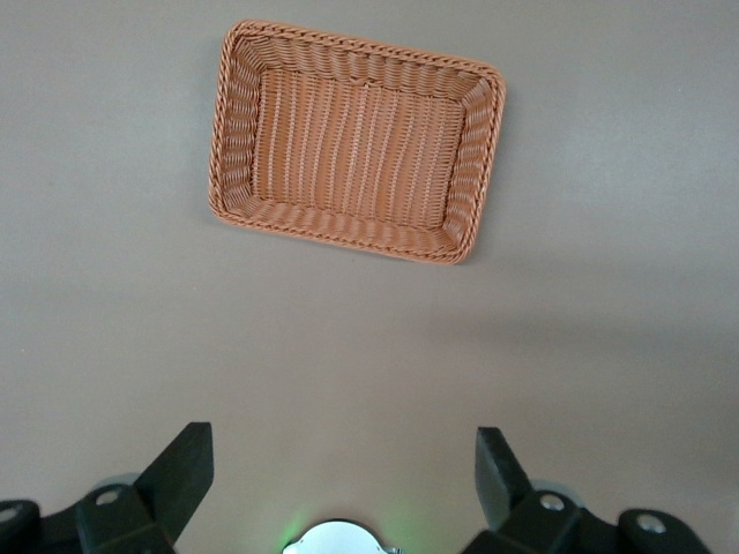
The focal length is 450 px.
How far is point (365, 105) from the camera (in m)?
0.59
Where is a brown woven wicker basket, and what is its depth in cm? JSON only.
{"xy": [355, 143], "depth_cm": 59.9}
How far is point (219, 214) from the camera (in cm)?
56.7
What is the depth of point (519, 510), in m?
0.10
